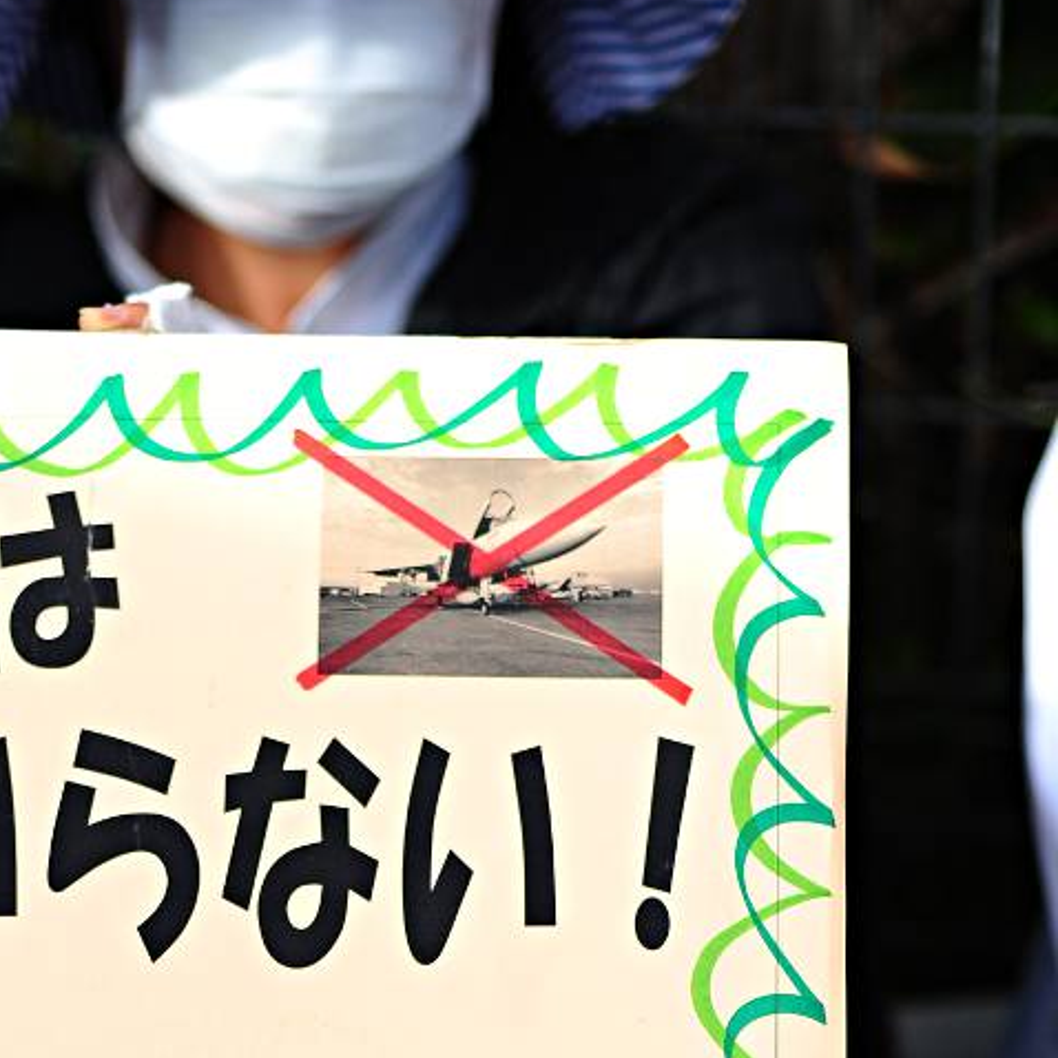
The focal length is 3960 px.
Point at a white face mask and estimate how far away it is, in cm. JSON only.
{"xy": [299, 89], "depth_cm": 154.3}
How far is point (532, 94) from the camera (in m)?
1.704
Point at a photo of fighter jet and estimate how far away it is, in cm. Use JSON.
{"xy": [476, 592], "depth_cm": 128.3}
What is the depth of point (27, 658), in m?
1.294
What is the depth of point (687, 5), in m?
1.613
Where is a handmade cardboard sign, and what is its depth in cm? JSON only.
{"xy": [138, 835], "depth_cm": 128.8}
